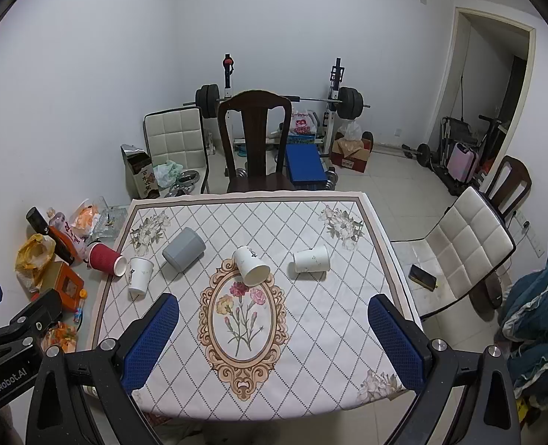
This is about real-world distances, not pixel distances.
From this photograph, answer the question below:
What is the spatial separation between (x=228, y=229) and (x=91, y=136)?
31.68 inches

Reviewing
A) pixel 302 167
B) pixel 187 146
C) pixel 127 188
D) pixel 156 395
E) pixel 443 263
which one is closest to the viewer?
pixel 156 395

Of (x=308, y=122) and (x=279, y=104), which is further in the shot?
(x=308, y=122)

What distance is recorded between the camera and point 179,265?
0.550 metres

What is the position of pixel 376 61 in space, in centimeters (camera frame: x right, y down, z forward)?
(107.6, -169.4, 179.0)

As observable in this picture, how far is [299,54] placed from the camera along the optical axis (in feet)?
5.804

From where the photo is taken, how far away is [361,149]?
6.712ft

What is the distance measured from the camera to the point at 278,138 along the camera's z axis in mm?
2162

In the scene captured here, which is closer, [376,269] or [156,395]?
[156,395]

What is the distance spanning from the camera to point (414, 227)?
1.718 metres

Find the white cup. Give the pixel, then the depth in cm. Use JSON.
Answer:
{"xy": [251, 266], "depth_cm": 53.8}

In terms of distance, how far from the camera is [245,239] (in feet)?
2.231

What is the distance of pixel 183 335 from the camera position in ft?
1.547

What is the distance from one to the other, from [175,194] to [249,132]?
1.861 ft

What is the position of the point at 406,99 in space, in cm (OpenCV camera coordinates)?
(156.5, -147.0, 209.5)

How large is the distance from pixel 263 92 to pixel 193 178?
67.1 centimetres

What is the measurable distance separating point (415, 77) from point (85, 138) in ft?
9.909

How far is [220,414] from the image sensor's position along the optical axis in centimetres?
34.9
